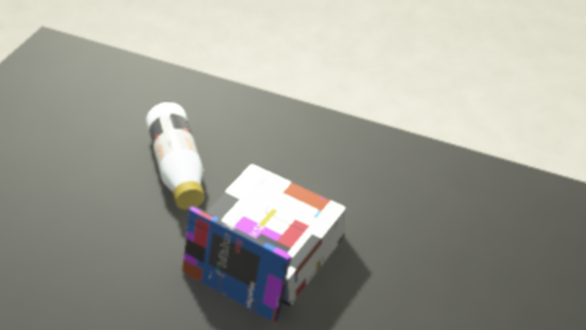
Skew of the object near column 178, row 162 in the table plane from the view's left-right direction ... 73°
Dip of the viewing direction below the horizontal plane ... 45°
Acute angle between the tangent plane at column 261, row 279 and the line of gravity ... 21°
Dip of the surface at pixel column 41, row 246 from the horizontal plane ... 0°
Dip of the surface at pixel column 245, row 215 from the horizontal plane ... 0°
